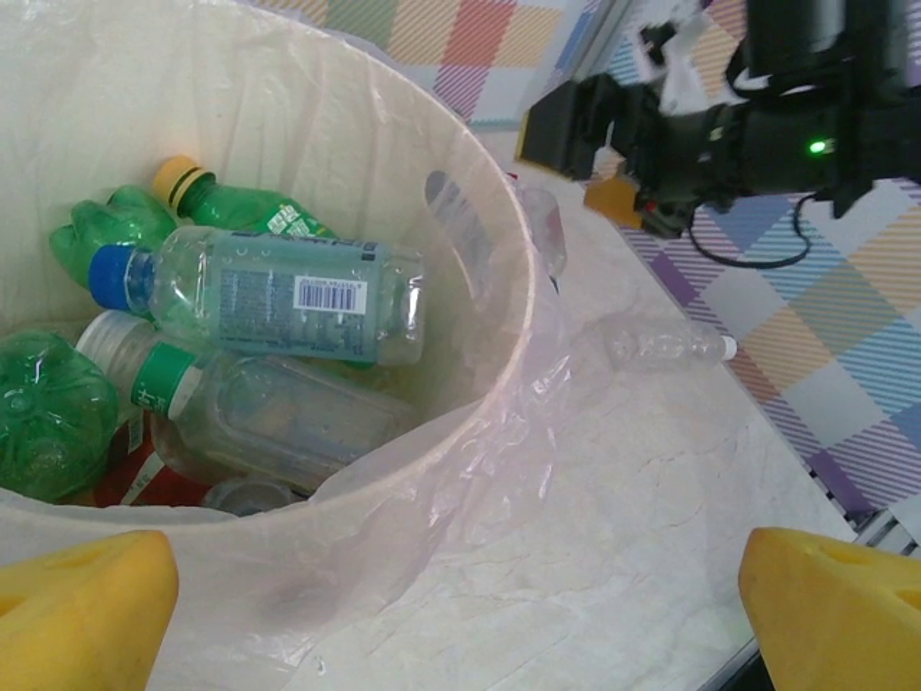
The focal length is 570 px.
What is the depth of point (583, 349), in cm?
65.6
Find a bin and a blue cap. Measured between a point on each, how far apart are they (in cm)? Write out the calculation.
Bin: pixel (117, 85), depth ≈ 28.0 cm
Blue cap: pixel (110, 262), depth ≈ 26.7 cm
Gap in the image plane ≈ 9.1 cm
Depth gap = 28.0 − 26.7 = 1.3 cm
Distance = √(gap in the image plane² + depth gap²) = √(9.1² + 1.3²) = 9.2 cm
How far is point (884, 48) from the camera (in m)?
0.265
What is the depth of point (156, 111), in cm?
30.1
